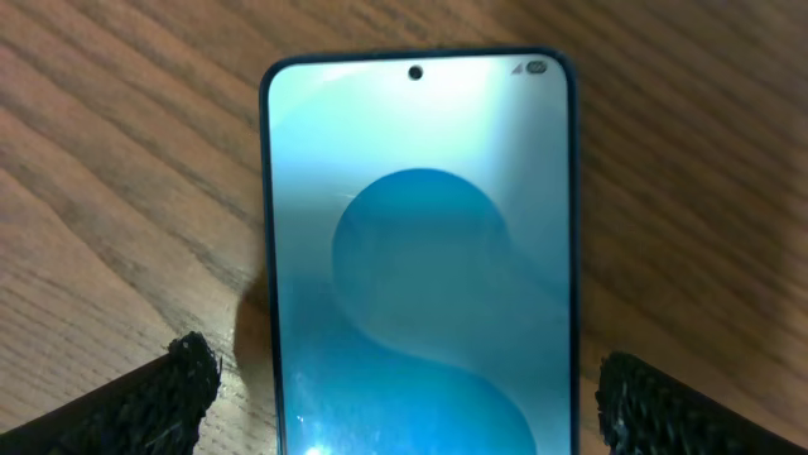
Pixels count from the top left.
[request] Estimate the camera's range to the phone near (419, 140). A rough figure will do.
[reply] 96 millimeters
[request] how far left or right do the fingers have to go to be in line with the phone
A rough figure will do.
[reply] right: 4 millimeters
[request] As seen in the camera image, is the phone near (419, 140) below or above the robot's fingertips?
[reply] above
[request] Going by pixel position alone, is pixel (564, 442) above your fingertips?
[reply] no
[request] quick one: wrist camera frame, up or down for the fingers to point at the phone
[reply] up
